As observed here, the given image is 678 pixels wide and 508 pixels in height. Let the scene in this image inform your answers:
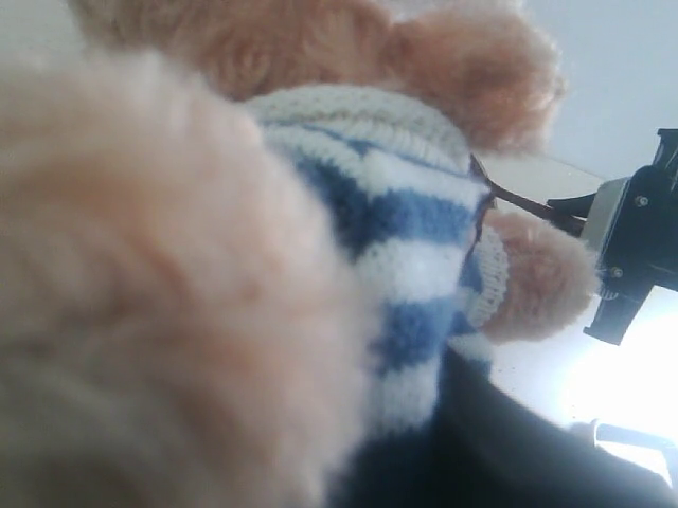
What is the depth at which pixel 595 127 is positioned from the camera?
0.721 meters

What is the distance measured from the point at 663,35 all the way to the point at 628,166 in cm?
31.0

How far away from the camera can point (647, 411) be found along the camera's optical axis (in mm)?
601

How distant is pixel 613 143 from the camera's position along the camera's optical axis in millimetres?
766

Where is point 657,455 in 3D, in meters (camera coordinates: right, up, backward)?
(0.345, -0.243, -0.567)

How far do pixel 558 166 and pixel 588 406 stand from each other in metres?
0.386

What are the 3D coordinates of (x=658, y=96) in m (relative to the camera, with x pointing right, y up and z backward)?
(0.411, 0.171, -0.674)

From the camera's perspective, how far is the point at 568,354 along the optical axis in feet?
1.819

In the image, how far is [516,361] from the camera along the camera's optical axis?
0.493 m

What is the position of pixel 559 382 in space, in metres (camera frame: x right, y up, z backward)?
(0.220, -0.151, -0.520)

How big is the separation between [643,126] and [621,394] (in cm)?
37.8

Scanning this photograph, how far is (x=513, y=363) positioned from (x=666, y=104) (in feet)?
1.463

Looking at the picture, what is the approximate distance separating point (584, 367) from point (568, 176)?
336mm

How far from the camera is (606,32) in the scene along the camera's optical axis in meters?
0.548

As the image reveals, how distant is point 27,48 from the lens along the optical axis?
13.09 inches

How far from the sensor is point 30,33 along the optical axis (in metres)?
0.339

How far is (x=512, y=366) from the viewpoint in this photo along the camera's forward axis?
48.5cm
